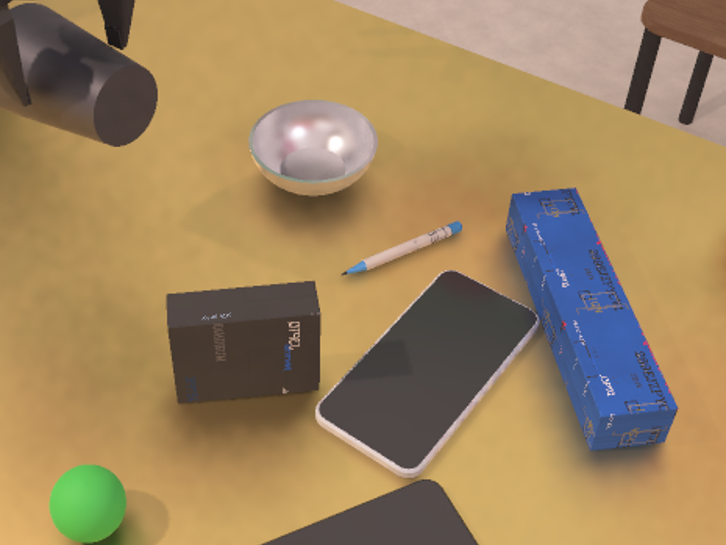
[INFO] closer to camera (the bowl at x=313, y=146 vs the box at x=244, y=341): The box.
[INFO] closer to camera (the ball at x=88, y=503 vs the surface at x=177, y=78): The ball at x=88, y=503.
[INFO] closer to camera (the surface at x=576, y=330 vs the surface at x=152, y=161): The surface at x=576, y=330.
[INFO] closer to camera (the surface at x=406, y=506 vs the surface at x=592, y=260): The surface at x=406, y=506.
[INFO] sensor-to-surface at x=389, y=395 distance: 68 centimetres.
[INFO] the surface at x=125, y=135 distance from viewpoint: 63 centimetres.
